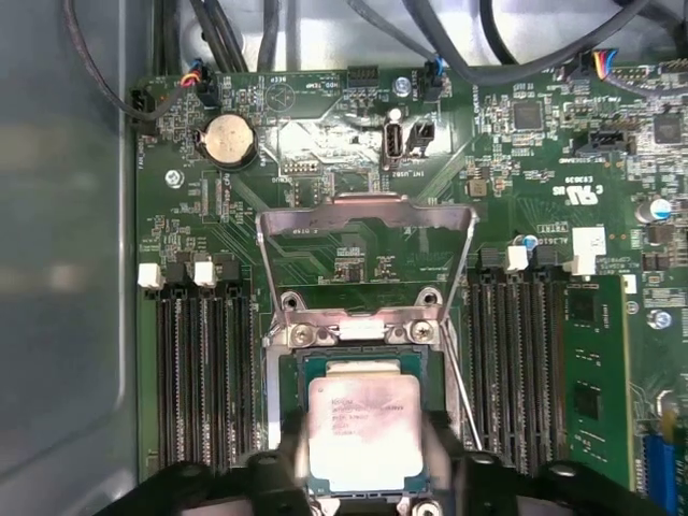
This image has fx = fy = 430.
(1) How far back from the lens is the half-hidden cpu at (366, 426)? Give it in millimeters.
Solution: 161 mm
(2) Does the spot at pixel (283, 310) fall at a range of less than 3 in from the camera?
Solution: no
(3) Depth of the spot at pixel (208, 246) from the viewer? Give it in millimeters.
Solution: 172 mm
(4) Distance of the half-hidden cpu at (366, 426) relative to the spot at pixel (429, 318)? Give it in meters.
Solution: 0.048 m
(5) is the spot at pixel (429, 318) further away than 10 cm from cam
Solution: yes
